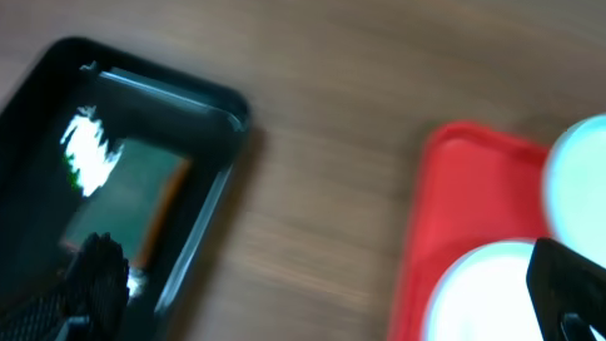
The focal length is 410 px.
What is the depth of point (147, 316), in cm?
30.7
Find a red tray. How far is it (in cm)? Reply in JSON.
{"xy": [433, 218], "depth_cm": 38.1}
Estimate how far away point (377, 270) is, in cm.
35.3
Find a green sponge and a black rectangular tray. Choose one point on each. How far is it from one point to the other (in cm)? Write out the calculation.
Green sponge: at (128, 186), depth ≈ 31.6 cm
Black rectangular tray: at (115, 117), depth ≈ 37.2 cm
Gap across the image ≈ 6.6 cm
Depth gap = 37.2 − 31.6 = 5.6 cm
Straight-line distance = √(gap across the image² + depth gap²) = √(6.6² + 5.6²) = 8.7 cm
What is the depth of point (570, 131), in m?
0.409
